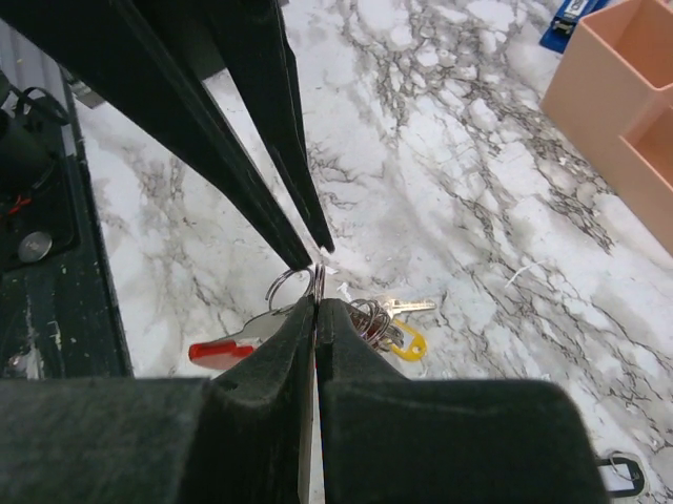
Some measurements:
Looking through the camera, the point at <644, 431> is about 27 cm away.
The camera is separated from the point at <429, 185> by 36 cm.
From the point at <53, 118> to the point at <546, 88> it is 50 cm.
Depth-wise, of the point at <151, 112> and the point at <497, 159>, the nearer is the point at <151, 112>.
The 3D distance between the point at <429, 185> and the point at <497, 159> comes to 7 cm.
The actual distance between the point at <644, 431> and the point at <585, 133> is close to 23 cm.
